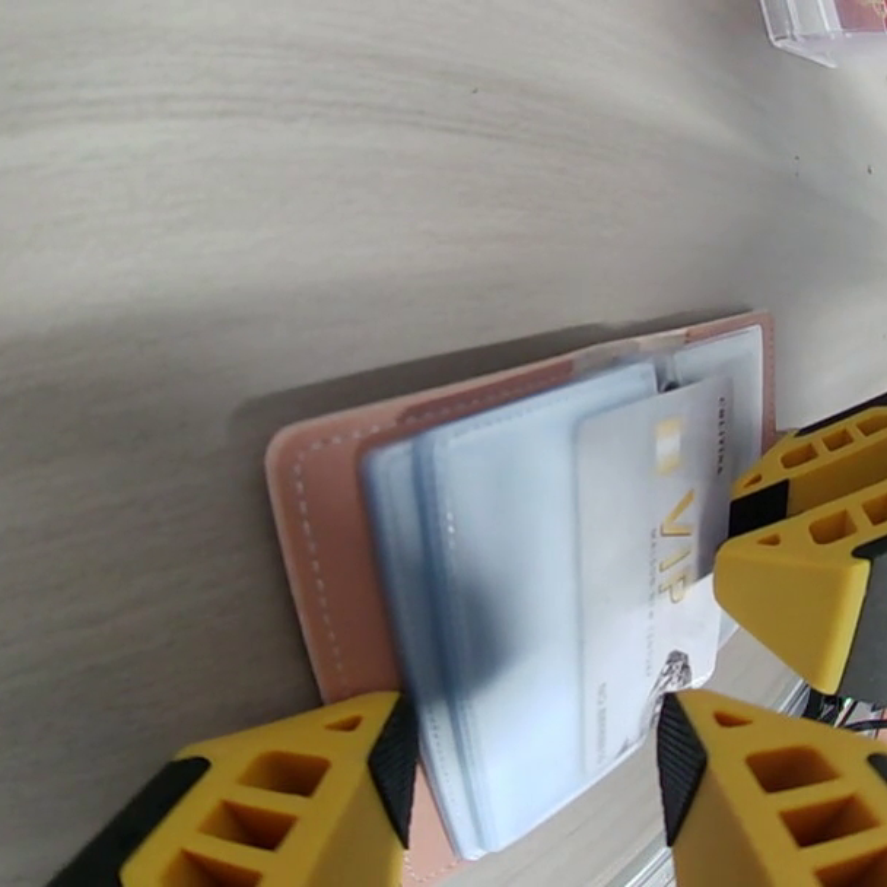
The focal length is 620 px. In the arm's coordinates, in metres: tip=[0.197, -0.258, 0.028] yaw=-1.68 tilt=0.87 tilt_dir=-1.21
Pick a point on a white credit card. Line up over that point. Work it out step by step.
White credit card: pixel (655, 460)
Going straight down, the gripper lands at: (484, 711)
Offset right in the image ≈ 0.045 m
Offset up in the image ≈ 0.038 m
Image right, in the arm's axes = (cos(yaw), sin(yaw)) = (cos(-1.68), sin(-1.68)) = (-0.109, -0.994)
Image up, in the arm's axes = (-sin(yaw), cos(yaw)) = (0.994, -0.109)
Move = offset right × image right + offset up × image up = 0.045 × (-0.109, -0.994) + 0.038 × (0.994, -0.109) = (0.033, -0.049) m
Target = tip + move = (0.197, -0.258) + (0.033, -0.049) = (0.230, -0.307) m
Distance to move = √(0.033² + (-0.049)²) = 0.059 m
Lined up already (within 0.02 m)? 0.059 ≥ 0.02, so no
